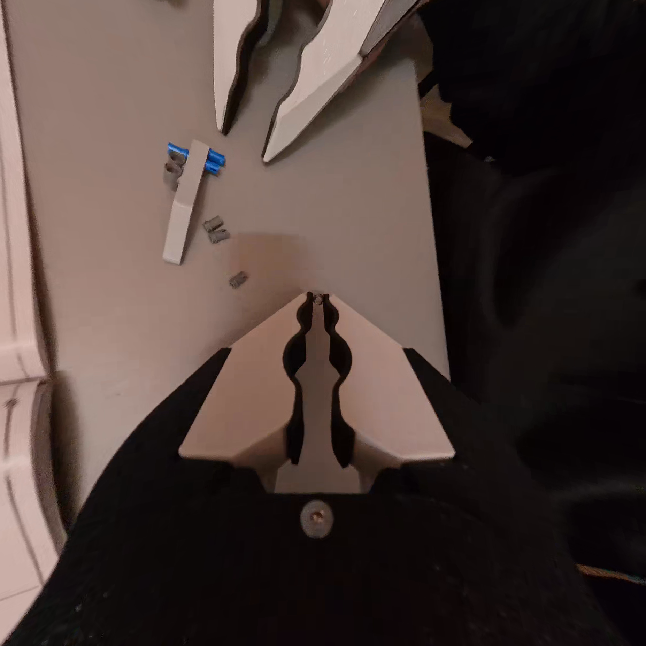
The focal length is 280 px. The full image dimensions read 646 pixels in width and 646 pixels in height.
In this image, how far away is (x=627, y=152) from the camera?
183 millimetres

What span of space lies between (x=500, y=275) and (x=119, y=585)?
0.250 m

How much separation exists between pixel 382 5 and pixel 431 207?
0.435 feet

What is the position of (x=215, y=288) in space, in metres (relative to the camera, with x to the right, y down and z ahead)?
(-0.058, -0.019, 0.151)

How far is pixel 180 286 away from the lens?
0.470 feet

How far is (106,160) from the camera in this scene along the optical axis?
0.131 meters

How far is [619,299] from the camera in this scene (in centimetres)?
17.3

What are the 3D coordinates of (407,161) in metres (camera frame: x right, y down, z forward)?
(0.064, -0.123, 0.215)

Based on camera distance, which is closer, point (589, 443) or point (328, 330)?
point (328, 330)

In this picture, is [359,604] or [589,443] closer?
[359,604]

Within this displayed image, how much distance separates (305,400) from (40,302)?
0.135 meters

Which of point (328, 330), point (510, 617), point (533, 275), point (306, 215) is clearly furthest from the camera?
point (533, 275)

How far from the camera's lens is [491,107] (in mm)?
259

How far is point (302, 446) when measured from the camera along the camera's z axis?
0.155m

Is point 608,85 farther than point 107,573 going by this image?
Yes

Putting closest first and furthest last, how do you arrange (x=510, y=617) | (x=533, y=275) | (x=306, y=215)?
1. (x=510, y=617)
2. (x=306, y=215)
3. (x=533, y=275)

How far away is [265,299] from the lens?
163 millimetres

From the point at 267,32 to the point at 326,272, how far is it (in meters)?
0.142

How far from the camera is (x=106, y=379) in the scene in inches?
5.05

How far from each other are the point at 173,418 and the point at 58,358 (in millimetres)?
92

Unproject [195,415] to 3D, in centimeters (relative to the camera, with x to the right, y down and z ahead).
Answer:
(-3.3, 2.4, 7.3)

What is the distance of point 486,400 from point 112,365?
0.245m

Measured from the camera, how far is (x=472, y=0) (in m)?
0.204
